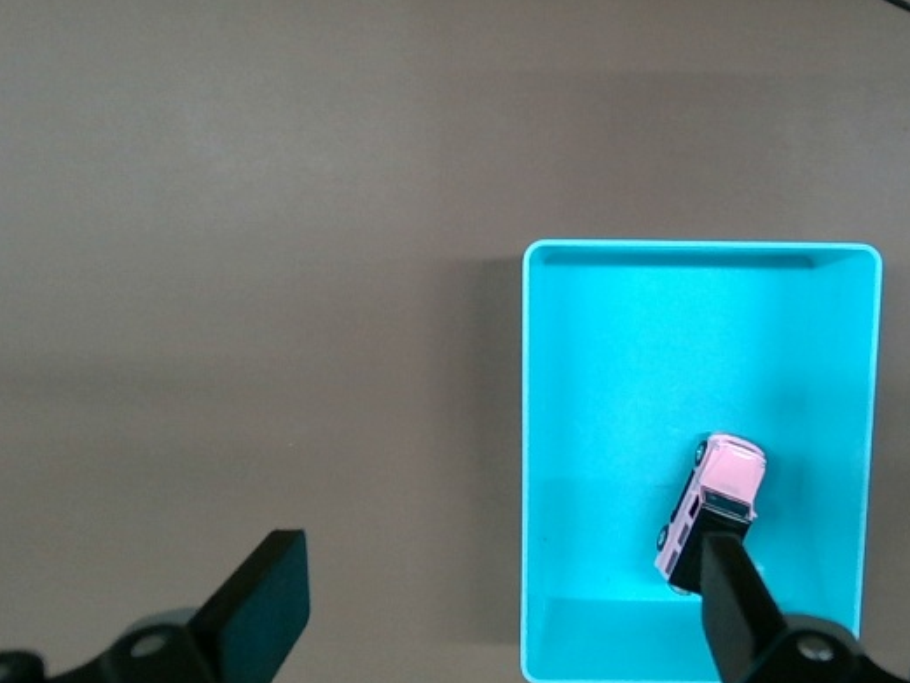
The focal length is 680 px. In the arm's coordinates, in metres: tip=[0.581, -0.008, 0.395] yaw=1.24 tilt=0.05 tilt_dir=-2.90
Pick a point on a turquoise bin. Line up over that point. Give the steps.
Turquoise bin: pixel (659, 343)
Going straight down, the gripper lands at: (552, 342)
Error right in the image ≈ 0.088 m
Error up in the image ≈ -0.001 m
Image right, in the arm's axes = (cos(yaw), sin(yaw)) = (cos(1.24), sin(1.24)) = (0.325, 0.946)
Image up, in the arm's axes = (-sin(yaw), cos(yaw)) = (-0.946, 0.325)
Move = error right * image right + error up * image up = 0.088 * (0.325, 0.946) + (-0.001) * (-0.946, 0.325) = (0.030, 0.083) m
Goal = tip + move = (0.581, -0.008) + (0.030, 0.083) = (0.611, 0.075) m
Length of the move = sqrt(0.030^2 + 0.083^2) = 0.088 m
Lined up already (within 0.02 m)? 0.088 >= 0.02, so no
